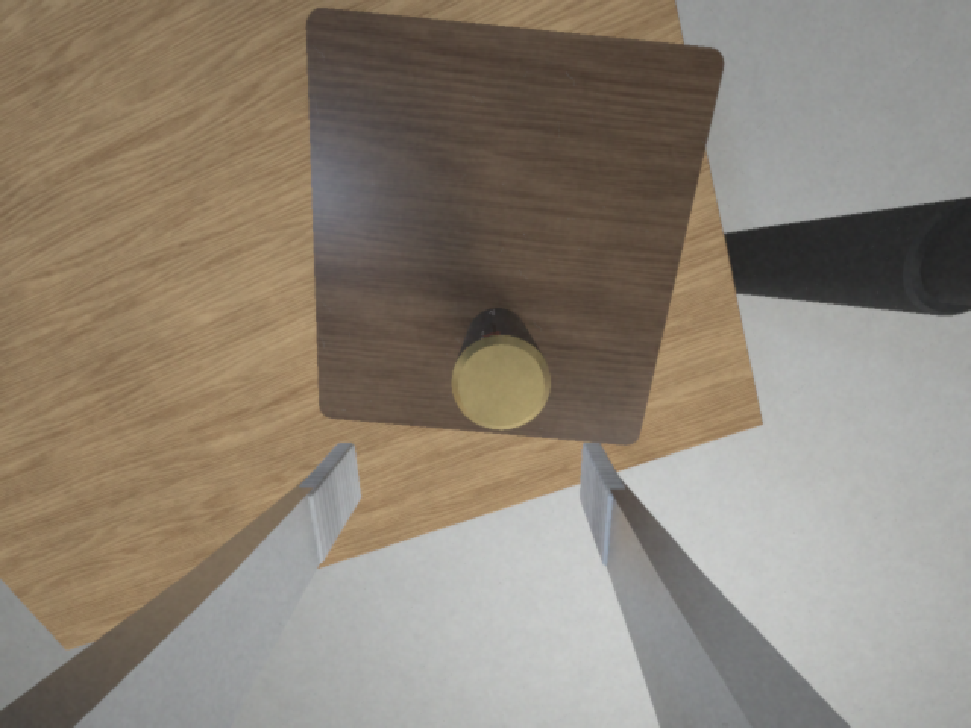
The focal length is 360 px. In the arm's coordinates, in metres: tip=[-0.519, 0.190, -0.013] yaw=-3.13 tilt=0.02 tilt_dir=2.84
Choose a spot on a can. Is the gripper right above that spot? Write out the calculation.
Can: pixel (499, 372)
Where the gripper would land: (477, 391)
Gap right in the picture ≈ 0.012 m
Gap up in the picture ≈ 0.010 m
Picture right, in the arm's axes = (cos(yaw), sin(yaw)) = (cos(-3.13), sin(-3.13)) = (-1.000, -0.012)
Picture up, in the arm's axes = (-sin(yaw), cos(yaw)) = (0.012, -1.000)
Move = gap right × picture right + gap up × picture up = 0.012 × (-1.000, -0.012) + 0.010 × (0.012, -1.000) = (-0.012, -0.010) m
Target = tip + move = (-0.519, 0.190) + (-0.012, -0.010) = (-0.531, 0.180) m
Length of the move = √((-0.012)² + (-0.010)²) = 0.016 m
Lined up (within 0.02 m)? 0.016 < 0.02, so yes
